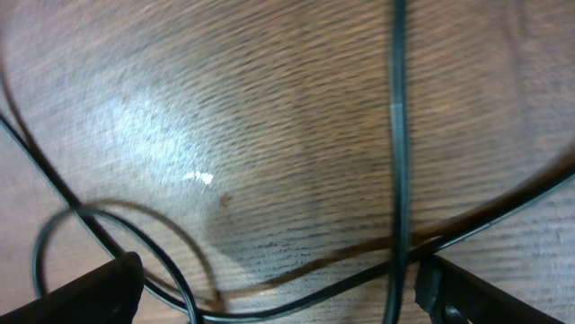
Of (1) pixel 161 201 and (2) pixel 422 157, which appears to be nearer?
(2) pixel 422 157

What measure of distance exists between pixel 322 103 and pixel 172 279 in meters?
0.09

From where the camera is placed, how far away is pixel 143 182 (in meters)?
0.11

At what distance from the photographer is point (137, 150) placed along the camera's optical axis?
11.0 centimetres

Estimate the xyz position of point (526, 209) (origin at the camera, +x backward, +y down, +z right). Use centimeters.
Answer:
(-8.4, 1.4, 7.0)

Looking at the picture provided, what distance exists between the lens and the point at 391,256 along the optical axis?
0.10m

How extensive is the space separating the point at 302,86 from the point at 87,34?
80 mm

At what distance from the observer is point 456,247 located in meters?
0.09

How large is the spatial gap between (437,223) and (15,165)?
170 mm

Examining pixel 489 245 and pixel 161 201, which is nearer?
pixel 489 245

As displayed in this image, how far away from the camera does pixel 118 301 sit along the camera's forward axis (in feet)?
0.26

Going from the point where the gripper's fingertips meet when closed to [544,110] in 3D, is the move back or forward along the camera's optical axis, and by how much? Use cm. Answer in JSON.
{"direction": "back", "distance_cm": 1.8}

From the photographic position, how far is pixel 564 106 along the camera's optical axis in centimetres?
7.6

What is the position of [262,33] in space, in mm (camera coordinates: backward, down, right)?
(-89, -39, -7)

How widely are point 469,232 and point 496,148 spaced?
0.088 ft

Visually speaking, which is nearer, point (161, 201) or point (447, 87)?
point (447, 87)

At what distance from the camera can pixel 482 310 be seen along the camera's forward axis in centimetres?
6.7

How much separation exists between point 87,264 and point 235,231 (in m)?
0.08

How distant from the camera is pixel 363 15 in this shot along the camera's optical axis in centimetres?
8.2

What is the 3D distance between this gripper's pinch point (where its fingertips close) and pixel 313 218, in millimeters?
19

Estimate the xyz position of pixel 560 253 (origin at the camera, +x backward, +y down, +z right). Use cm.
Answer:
(-8.4, 2.7, 8.0)

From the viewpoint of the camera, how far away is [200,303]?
12.0 centimetres

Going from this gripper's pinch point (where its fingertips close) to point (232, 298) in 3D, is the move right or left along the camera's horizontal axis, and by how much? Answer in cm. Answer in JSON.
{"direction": "left", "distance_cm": 2.1}

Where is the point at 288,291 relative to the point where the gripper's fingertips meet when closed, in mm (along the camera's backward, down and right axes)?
(-14, 14, 2)

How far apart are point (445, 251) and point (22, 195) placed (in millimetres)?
173
